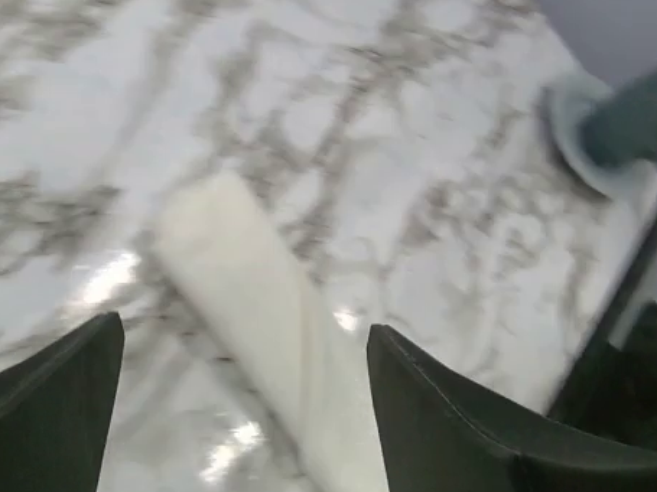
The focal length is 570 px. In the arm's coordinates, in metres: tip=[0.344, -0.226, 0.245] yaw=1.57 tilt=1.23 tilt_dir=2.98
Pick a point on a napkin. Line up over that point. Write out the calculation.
Napkin: pixel (263, 332)
Going straight down, the gripper lands at: (103, 404)
Offset right in the image: about 0.097 m
Offset up in the image: about 0.049 m
Image right, in the arm's axes = (cos(yaw), sin(yaw)) = (cos(1.57), sin(1.57)) = (0.001, 1.000)
Image up, in the arm's axes = (-sin(yaw), cos(yaw)) = (-1.000, 0.001)
Move = offset right * image right + offset up * image up = 0.097 * (0.001, 1.000) + 0.049 * (-1.000, 0.001) = (-0.049, 0.097) m
New position = tip + move = (0.344, -0.226) + (-0.049, 0.097) = (0.295, -0.129) m
Distance to move = sqrt((-0.049)^2 + 0.097^2) = 0.109 m
Already lined up (within 0.02 m)? 0.109 >= 0.02, so no
